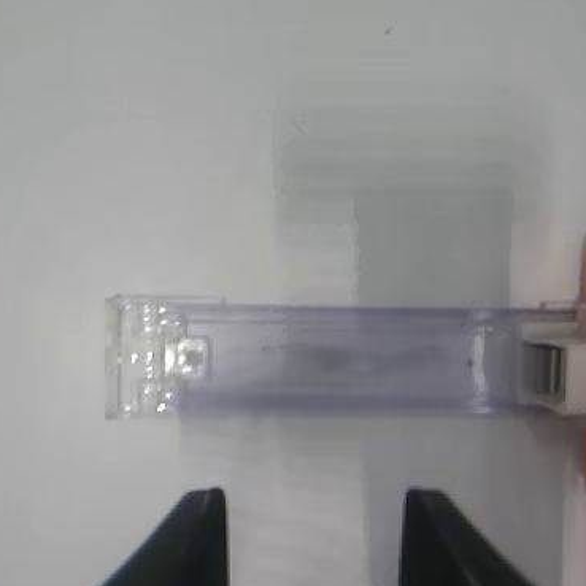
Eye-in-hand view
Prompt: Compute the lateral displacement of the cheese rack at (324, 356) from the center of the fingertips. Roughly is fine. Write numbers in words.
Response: Five millimetres to the right

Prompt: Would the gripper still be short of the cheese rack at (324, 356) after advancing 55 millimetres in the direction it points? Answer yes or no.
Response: Yes

